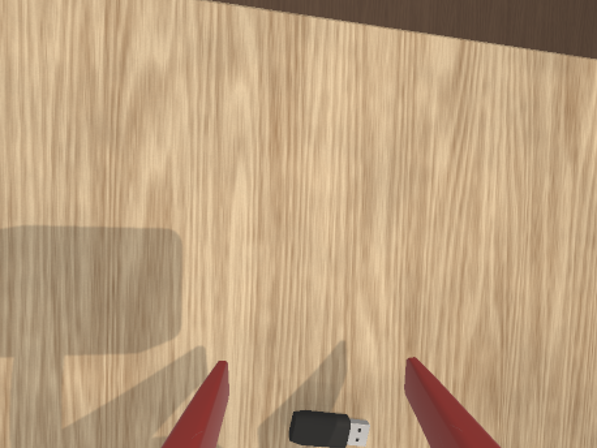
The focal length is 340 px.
Between point (x=85, y=104) and point (x=460, y=128), the one more in the foreground is point (x=85, y=104).
In this photo, of point (x=542, y=1) and point (x=223, y=236), the one closer to the camera is point (x=223, y=236).
Point (x=574, y=39) has a depth from the camera of 125.5 centimeters.
The estimated distance from point (x=223, y=236) to point (x=336, y=210) is 6.0 centimeters.
The camera depth at point (x=336, y=210) is 18.0 centimeters.
Along the camera's viewing axis, the plug at (x=327, y=430) is 17.4 centimeters out.
